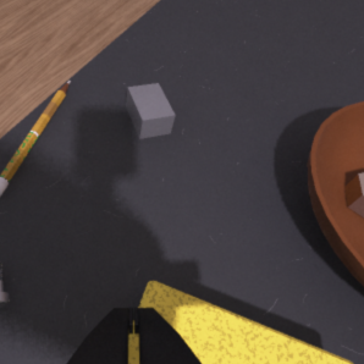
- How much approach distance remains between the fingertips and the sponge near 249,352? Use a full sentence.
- Projected onto the approach axis, the distance from the fingertips to the sponge near 249,352 comes to 0.7 cm.
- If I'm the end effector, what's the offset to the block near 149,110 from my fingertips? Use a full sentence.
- In the end effector's own frame, reaching the block near 149,110 takes a move of 1.3 cm to the right, 11.1 cm up and 11.1 cm forward.
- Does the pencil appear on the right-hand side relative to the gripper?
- Nope.
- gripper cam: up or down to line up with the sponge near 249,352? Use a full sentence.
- In image space, the end effector points at the sponge near 249,352 after moving down.
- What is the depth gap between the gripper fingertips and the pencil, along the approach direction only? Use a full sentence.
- Counting only the direction the gripper points, the pencil is ahead of the jaw tips by 9.7 cm.
